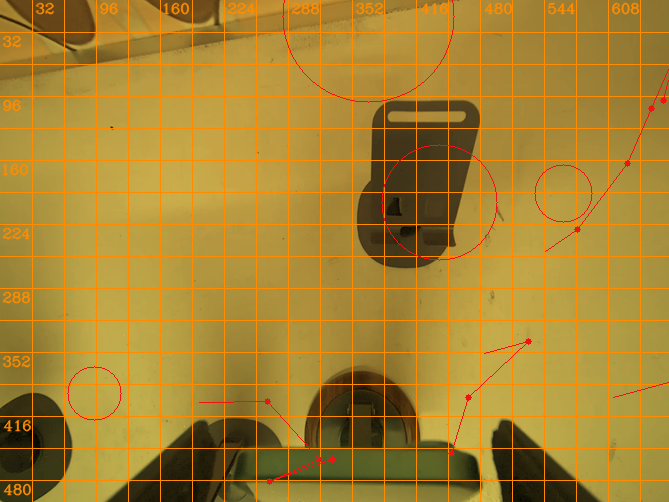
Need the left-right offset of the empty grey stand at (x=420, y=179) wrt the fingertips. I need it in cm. right: 4.2
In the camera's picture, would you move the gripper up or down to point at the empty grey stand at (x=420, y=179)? up
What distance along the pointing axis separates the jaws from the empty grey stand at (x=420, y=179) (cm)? 12.6
